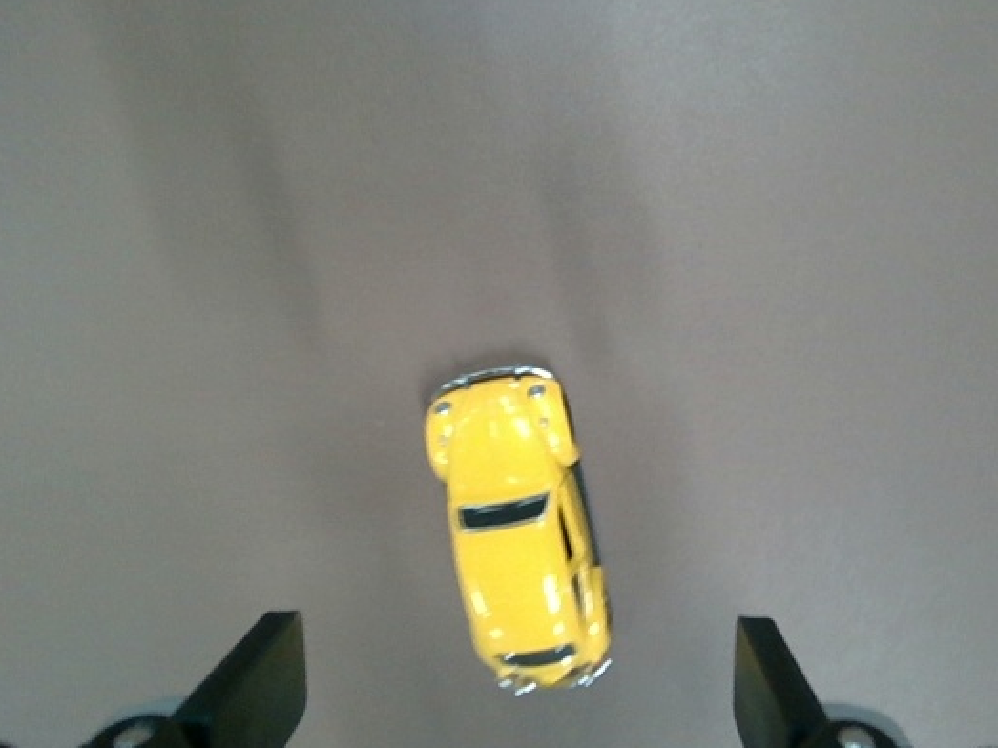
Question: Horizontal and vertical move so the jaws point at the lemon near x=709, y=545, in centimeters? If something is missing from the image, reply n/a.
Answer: n/a

